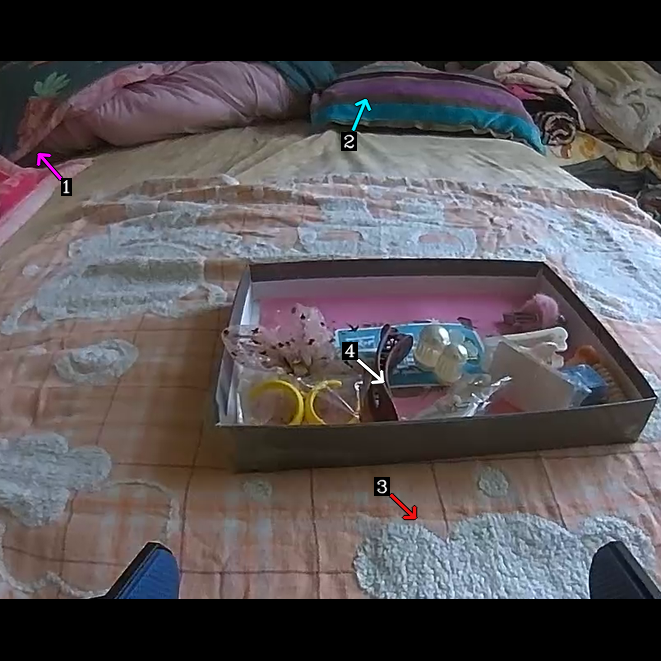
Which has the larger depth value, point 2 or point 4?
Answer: point 2
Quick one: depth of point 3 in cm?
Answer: 27.3
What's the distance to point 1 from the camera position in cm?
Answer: 115.5
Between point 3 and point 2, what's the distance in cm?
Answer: 116.8
